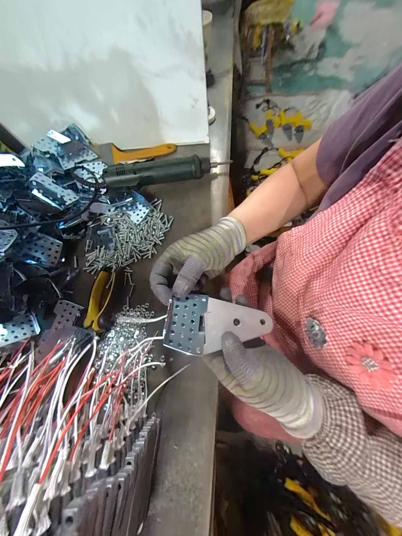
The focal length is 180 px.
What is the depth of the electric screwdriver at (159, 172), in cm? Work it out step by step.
Edges: (102, 178), (232, 162)
Physical size across the view ≈ 25.7 cm
Size in pixels = √((232 − 102)² + (178 − 162)²) = 131 px
Depth = focal length × physical size / size in pixels = 180 × 25.7 / 131 = 35.3 cm
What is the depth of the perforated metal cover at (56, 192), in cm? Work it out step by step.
Edges: (29, 179), (73, 204)
Physical size across the view ≈ 8.7 cm
Size in pixels = √((73 − 29)² + (204 − 179)²) = 51 px
Depth = focal length × physical size / size in pixels = 180 × 8.7 / 51 = 30.7 cm
